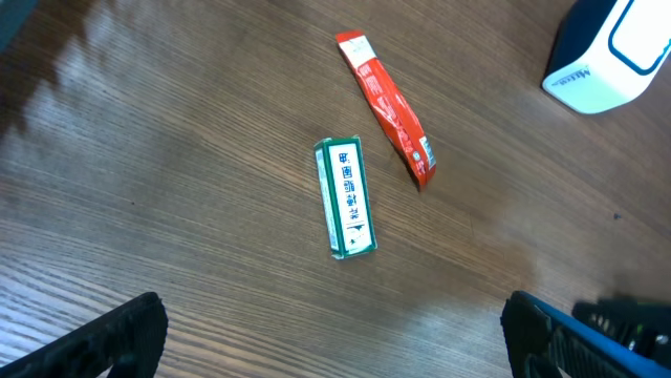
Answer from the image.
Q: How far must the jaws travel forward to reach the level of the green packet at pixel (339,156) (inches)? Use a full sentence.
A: Measured along the approach axis, the fingertips are short of the green packet at pixel (339,156) by 7.3 in.
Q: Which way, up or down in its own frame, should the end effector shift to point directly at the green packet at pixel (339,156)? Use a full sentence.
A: To aim directly at the green packet at pixel (339,156), the end effector must shift, in its own frame, down.
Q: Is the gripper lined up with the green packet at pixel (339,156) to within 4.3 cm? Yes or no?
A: yes
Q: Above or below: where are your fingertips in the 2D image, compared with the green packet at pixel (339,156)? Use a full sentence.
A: In the 2D image, the fingertips are below the green packet at pixel (339,156).
